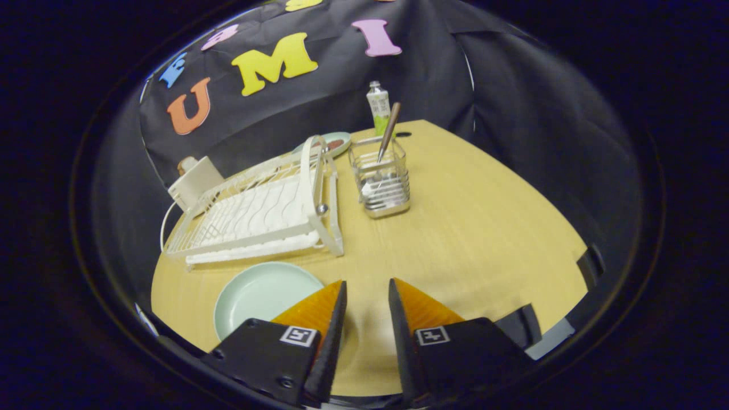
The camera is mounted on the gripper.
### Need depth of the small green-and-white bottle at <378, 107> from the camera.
0.424 metres

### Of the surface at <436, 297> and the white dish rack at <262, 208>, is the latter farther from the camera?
yes

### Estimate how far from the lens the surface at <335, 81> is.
0.563 metres

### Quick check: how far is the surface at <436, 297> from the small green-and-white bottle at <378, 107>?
0.490 metres

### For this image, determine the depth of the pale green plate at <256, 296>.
0.191 metres

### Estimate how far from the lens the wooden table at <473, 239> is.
0.205 metres

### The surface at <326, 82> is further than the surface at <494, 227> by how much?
0.350 metres

